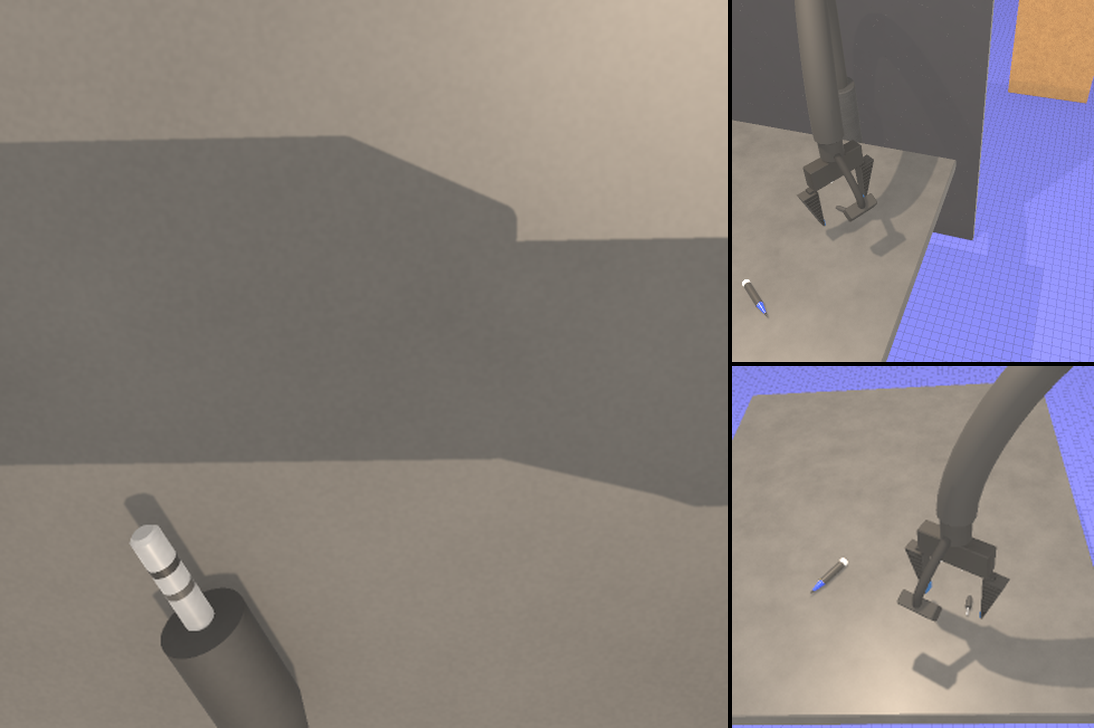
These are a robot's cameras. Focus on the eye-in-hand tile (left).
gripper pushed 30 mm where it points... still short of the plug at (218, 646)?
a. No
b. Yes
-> a. No
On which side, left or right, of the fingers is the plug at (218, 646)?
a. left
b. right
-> a. left
